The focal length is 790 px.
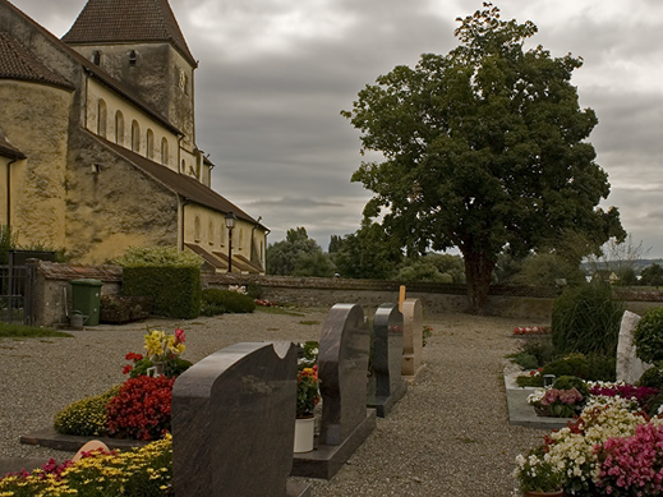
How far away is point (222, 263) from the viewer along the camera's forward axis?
35544 millimetres

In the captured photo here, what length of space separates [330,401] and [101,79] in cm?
2790

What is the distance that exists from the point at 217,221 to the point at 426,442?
32180mm

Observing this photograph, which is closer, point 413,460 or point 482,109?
point 413,460

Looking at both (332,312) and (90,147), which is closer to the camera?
(332,312)

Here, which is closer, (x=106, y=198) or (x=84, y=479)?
(x=84, y=479)

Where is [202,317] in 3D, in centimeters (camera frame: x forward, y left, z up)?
(2262, 366, -195)

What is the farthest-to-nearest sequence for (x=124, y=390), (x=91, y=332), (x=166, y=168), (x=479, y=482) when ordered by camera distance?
(x=166, y=168) → (x=91, y=332) → (x=124, y=390) → (x=479, y=482)

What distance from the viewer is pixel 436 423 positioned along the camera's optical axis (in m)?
9.22

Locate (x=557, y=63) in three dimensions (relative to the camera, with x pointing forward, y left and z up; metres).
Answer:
(28.57, -8.35, 6.83)

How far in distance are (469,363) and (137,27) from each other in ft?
115

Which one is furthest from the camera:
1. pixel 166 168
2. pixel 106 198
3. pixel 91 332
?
pixel 166 168

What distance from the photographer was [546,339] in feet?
56.7

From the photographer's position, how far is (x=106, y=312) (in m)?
19.8

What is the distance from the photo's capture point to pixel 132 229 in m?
29.9

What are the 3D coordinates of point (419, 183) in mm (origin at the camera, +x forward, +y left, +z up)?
(27145, -3056, 2260)

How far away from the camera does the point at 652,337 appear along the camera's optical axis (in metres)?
10.3

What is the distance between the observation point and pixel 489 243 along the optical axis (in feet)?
88.4

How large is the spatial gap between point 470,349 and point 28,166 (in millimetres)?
18476

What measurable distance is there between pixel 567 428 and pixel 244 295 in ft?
63.6

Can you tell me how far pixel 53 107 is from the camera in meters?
28.7

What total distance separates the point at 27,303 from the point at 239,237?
2864 cm

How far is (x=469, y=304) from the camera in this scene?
2855cm
